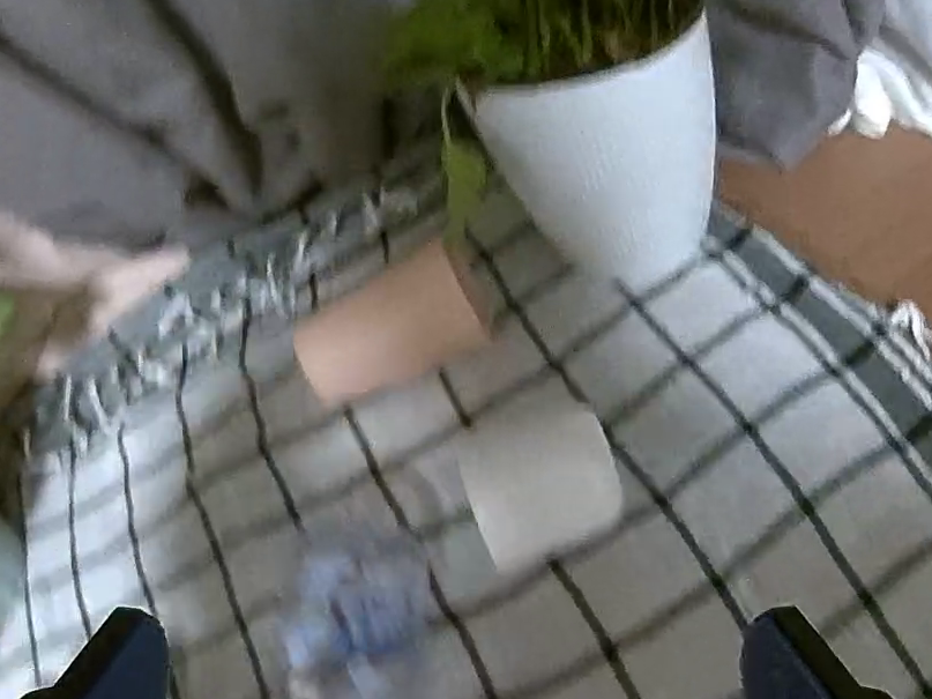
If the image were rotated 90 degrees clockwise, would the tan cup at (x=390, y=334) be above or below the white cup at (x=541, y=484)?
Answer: above
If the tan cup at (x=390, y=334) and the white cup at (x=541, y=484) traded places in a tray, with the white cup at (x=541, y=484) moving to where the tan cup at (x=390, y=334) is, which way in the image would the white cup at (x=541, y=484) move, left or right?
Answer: left
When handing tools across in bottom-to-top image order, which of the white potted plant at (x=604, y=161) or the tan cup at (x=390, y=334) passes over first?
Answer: the tan cup
